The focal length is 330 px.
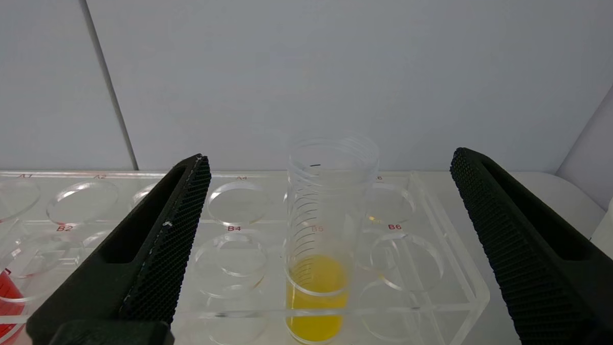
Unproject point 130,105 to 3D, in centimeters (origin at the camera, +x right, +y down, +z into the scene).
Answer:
(-13.6, -5.2, 25.5)

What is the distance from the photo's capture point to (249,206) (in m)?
0.26

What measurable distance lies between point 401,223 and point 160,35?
0.22m

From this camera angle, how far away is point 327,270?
0.474ft

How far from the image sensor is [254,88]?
0.25 meters

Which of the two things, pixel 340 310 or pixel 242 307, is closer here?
pixel 340 310

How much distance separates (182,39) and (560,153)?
344 mm

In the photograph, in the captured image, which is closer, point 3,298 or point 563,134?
point 3,298

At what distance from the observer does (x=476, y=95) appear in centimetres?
27.1

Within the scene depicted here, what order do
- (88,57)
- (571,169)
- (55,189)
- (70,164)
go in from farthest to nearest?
1. (571,169)
2. (70,164)
3. (55,189)
4. (88,57)

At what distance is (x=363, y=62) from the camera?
24.8 centimetres

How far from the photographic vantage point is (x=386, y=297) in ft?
0.64

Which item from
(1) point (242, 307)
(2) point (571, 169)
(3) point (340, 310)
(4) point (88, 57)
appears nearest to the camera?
(3) point (340, 310)

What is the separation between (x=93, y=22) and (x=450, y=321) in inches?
11.47

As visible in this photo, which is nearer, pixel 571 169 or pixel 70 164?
pixel 70 164

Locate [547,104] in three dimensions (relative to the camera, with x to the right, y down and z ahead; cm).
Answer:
(20.3, -5.7, 28.0)

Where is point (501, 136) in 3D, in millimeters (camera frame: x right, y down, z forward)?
(173, -32, 296)

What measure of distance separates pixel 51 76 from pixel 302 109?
7.27 inches

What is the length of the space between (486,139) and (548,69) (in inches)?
2.74

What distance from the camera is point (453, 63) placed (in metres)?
0.25

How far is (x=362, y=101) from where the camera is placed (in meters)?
0.27

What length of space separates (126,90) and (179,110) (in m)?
0.04

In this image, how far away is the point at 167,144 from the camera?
0.912 ft
